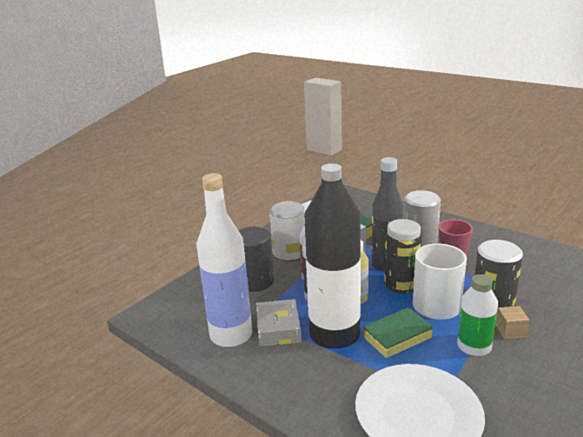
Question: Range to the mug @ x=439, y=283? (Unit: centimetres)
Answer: 97.4 cm

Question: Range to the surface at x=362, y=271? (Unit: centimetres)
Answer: 102.8 cm

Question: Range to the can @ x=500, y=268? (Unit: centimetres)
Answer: 97.5 cm

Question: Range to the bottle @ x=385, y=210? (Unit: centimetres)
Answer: 108.7 cm

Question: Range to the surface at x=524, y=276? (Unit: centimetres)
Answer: 111.3 cm

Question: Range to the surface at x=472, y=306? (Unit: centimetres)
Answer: 88.7 cm

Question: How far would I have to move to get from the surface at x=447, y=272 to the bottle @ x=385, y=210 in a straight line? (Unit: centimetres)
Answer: 18.3 cm

